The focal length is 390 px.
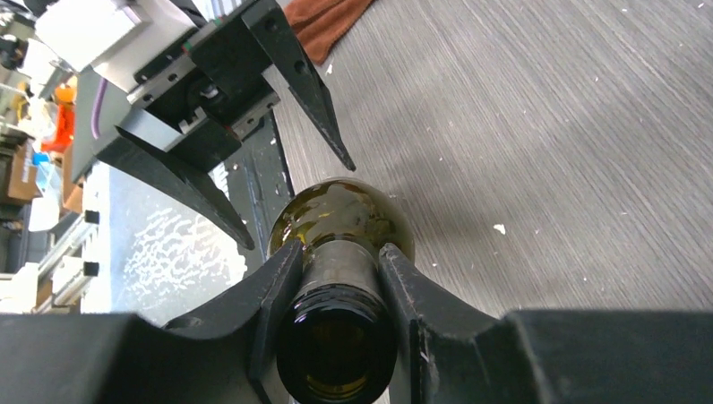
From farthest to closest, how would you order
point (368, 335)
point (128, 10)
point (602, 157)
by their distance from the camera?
1. point (602, 157)
2. point (128, 10)
3. point (368, 335)

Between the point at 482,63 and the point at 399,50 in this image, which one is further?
the point at 399,50

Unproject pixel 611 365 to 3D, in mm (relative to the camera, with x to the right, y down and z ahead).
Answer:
(20, 13, 31)

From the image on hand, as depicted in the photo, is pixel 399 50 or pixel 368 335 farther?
pixel 399 50

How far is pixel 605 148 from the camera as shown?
0.912ft

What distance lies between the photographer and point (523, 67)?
32.6 centimetres

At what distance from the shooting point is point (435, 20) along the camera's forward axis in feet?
1.274

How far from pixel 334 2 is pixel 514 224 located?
0.336m

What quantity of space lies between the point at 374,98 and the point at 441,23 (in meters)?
0.097

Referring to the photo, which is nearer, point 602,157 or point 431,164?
point 602,157

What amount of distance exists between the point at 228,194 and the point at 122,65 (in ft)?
1.042

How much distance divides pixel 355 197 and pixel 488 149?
0.637 ft

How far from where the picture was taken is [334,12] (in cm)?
46.1

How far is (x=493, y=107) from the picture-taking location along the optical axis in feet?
1.096

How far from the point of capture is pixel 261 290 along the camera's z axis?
94mm

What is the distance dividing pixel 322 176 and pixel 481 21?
0.723 ft

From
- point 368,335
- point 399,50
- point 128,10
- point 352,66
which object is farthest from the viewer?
point 352,66

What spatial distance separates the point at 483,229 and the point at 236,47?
8.99 inches

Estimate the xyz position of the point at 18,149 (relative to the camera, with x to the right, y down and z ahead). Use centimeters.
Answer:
(-308.1, -48.2, 341.1)

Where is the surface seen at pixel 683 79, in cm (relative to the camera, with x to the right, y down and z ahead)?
(21.7, -8.1, 26.0)

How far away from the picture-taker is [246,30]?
0.231m

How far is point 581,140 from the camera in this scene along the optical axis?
11.35 inches

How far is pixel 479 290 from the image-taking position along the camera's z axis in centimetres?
30.9
